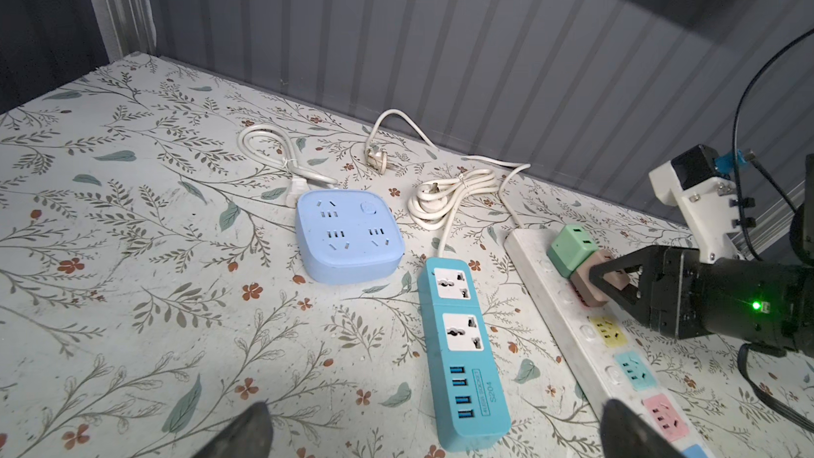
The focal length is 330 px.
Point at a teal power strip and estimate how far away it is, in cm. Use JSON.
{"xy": [472, 414], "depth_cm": 24.8}
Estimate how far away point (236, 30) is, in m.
0.501
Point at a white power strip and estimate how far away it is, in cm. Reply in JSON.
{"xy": [587, 332], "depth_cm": 33.9}
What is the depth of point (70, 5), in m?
0.413
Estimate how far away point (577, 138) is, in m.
0.603
